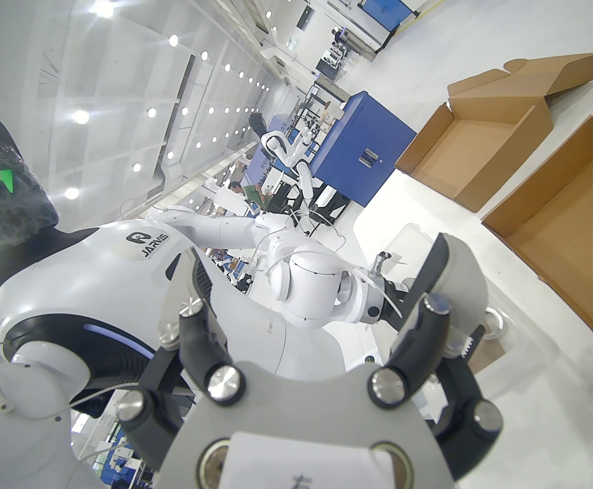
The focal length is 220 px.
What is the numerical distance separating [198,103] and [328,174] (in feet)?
14.584

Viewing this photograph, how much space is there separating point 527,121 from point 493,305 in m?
0.332

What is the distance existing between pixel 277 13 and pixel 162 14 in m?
3.001

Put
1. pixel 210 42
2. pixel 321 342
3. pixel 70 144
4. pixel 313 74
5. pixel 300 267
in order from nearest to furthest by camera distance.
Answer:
1. pixel 300 267
2. pixel 321 342
3. pixel 70 144
4. pixel 210 42
5. pixel 313 74

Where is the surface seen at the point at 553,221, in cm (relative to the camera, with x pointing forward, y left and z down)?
(32.6, -38.3, -1.5)

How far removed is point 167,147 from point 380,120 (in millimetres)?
4569

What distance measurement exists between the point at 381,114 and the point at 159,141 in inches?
170.80

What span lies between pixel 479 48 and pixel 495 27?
0.246 metres

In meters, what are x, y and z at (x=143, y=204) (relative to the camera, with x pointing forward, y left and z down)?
(4.303, 3.262, -0.536)

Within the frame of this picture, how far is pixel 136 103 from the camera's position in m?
3.180

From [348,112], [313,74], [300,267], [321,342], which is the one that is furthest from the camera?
[313,74]

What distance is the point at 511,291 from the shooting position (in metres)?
0.336

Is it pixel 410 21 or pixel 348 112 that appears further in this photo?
pixel 410 21

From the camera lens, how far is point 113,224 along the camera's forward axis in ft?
1.243

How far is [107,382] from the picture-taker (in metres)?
0.299

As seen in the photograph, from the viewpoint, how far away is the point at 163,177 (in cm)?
457.9

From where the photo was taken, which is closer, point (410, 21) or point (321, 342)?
point (321, 342)

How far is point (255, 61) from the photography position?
16.486ft

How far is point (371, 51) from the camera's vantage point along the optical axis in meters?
4.655

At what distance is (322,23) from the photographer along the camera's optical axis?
4.799m

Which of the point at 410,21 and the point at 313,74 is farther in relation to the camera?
the point at 313,74

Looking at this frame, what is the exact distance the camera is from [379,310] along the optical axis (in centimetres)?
28.7

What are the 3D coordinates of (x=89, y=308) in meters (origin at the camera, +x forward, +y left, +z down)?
(0.267, 0.284, 0.102)
